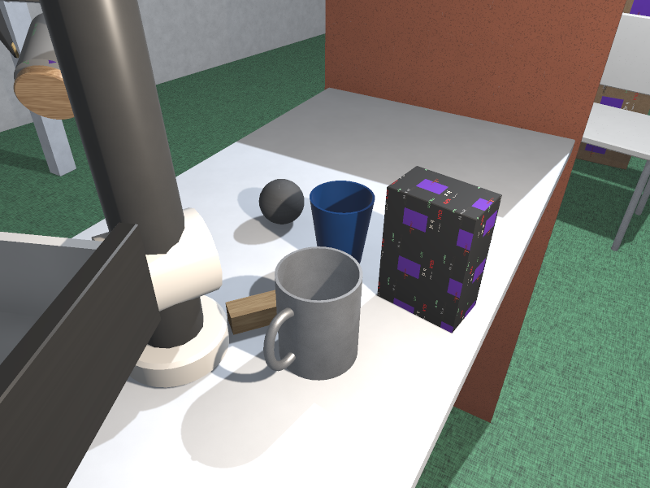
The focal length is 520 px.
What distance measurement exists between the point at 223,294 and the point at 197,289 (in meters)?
0.152

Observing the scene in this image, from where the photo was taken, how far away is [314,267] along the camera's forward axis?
565 millimetres

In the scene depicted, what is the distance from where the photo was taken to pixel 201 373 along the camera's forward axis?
1.773 feet

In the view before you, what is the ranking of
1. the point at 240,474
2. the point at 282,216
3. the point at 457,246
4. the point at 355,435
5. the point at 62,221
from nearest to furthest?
the point at 240,474
the point at 355,435
the point at 457,246
the point at 282,216
the point at 62,221

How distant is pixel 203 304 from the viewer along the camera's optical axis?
58.7cm

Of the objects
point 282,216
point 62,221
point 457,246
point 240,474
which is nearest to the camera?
point 240,474

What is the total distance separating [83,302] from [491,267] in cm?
56.6

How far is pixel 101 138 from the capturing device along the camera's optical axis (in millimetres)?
414

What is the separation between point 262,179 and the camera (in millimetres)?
892

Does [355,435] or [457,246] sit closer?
[355,435]

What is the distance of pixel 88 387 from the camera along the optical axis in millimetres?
260

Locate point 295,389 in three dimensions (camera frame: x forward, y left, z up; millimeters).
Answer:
(536, 30, -149)

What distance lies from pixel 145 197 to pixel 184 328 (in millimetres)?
151

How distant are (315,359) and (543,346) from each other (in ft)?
4.972

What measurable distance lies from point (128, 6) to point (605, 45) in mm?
857

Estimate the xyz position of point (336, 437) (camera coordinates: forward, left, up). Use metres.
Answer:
(0.492, -0.011, -0.182)

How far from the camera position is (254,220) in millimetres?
790

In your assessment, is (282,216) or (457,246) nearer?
(457,246)

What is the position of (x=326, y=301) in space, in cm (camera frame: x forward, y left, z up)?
(48.3, -0.1, -5.3)

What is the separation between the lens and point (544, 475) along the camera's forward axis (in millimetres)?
1430

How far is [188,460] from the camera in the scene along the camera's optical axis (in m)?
0.471

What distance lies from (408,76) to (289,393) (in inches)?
32.68

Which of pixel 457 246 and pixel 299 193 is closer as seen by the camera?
pixel 457 246
